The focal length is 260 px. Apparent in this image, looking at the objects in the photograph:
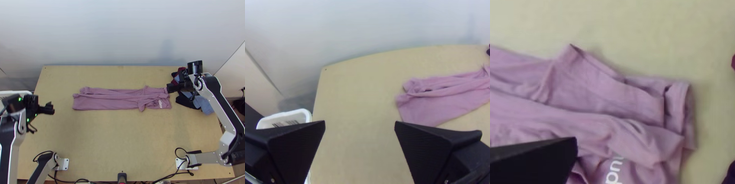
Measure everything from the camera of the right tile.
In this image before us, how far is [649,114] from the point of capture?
0.868 feet

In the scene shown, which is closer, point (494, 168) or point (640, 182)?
point (494, 168)

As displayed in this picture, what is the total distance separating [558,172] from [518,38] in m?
0.304

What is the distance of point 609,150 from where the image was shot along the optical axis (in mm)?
257

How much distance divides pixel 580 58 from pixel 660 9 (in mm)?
123

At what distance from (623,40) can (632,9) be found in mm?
48

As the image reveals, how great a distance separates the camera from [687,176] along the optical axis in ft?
0.857

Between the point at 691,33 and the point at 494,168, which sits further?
the point at 691,33

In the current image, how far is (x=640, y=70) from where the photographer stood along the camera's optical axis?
12.06 inches

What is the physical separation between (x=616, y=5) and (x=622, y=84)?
123mm

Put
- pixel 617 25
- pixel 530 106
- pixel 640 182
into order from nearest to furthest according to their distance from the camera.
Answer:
pixel 640 182, pixel 530 106, pixel 617 25

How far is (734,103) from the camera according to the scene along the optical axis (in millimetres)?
274

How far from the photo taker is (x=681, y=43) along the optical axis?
0.307 metres

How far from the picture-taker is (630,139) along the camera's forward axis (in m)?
0.239

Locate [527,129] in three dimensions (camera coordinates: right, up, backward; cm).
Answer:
(-9.8, -4.3, -28.6)

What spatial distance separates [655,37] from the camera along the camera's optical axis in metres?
0.315

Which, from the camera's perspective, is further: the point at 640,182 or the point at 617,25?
the point at 617,25

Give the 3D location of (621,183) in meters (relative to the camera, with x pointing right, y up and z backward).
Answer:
(0.007, -0.092, -0.252)

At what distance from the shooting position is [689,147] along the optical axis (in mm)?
262

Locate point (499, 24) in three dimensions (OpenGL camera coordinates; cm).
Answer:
(-17.7, 9.9, -36.8)

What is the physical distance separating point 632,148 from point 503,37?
25.4 cm

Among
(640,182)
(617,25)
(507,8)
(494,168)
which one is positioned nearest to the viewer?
(494,168)
